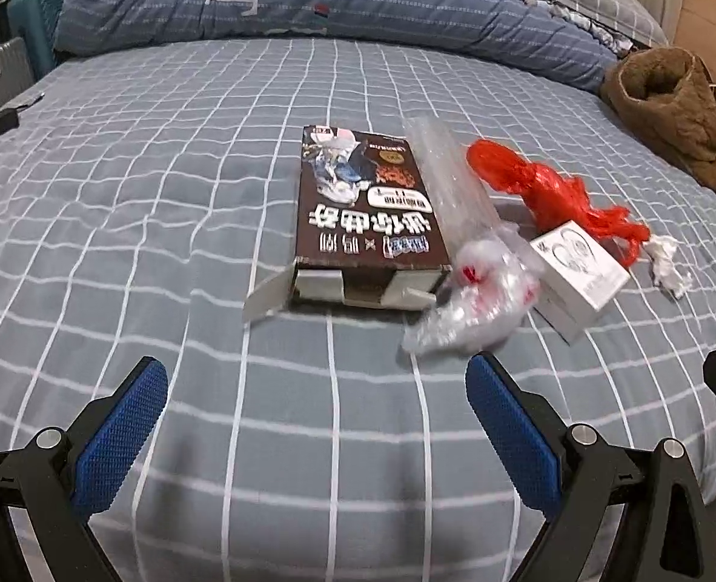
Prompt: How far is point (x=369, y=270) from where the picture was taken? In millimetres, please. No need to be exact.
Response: Estimated at 203 millimetres.

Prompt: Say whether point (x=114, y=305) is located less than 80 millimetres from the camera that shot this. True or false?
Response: False.

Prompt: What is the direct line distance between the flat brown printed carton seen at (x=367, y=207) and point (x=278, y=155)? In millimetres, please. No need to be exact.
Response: My estimate is 158 millimetres.

